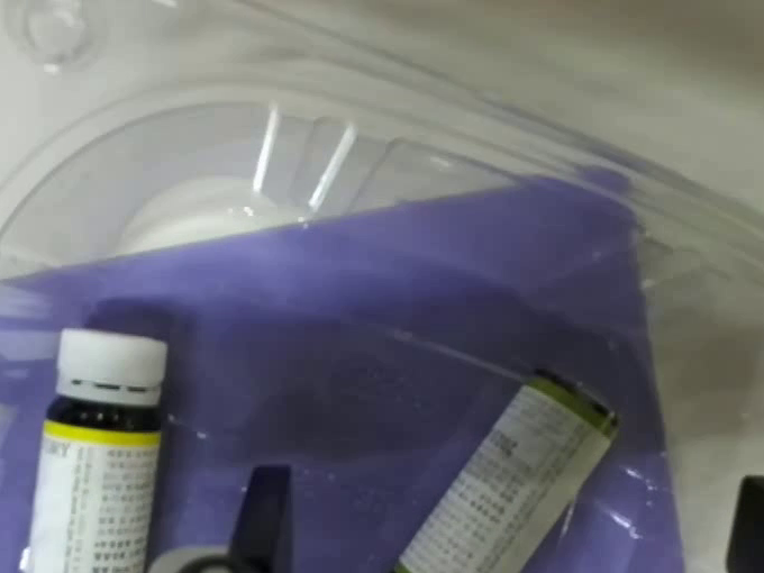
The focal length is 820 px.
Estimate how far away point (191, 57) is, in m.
0.18
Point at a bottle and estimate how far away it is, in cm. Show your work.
Pixel: (101, 419)
Edges: (39, 456), (155, 470)
Span in pixels = √((155 − 39)² + (470 − 456)²) = 117 px
Actual span ≈ 2.3 cm
Distance = focal length × actual span ÷ span in pixels = 820 × 2.3 ÷ 117 = 16.1 cm
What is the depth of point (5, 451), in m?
0.19
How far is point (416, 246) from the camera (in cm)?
19.8
